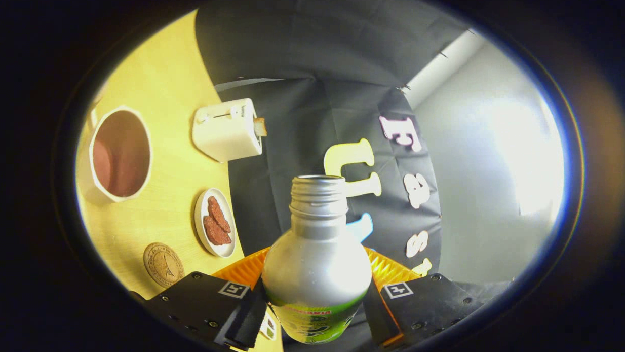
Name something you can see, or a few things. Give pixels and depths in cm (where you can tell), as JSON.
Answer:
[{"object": "counter", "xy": [164, 83]}, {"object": "coaster", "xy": [163, 265]}, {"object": "white cup", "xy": [120, 153]}, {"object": "uncapped juice bottle", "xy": [316, 261], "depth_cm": 7.1}]

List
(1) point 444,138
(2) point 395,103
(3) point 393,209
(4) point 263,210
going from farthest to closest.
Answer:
(1) point 444,138 → (2) point 395,103 → (3) point 393,209 → (4) point 263,210

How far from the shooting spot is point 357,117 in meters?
0.92

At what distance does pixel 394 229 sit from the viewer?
0.79 m

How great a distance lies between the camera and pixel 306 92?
89.4 centimetres

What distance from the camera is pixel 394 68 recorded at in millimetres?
908

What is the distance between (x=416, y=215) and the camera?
85.2cm

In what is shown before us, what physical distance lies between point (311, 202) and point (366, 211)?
2.528 feet

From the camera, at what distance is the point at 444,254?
33.91 inches

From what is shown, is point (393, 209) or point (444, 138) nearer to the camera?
point (393, 209)

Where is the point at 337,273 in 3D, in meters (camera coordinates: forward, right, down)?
(0.068, 0.012, 0.054)

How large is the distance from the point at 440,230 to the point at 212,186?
54.33 inches

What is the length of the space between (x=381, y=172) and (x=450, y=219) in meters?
1.00

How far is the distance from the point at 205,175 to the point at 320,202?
0.44 meters

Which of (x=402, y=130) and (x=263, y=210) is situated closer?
(x=263, y=210)

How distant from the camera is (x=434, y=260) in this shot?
0.81 m

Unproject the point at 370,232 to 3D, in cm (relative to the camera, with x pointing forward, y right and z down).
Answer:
(75.4, 29.3, 32.1)

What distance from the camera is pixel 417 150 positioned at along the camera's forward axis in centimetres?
99.3
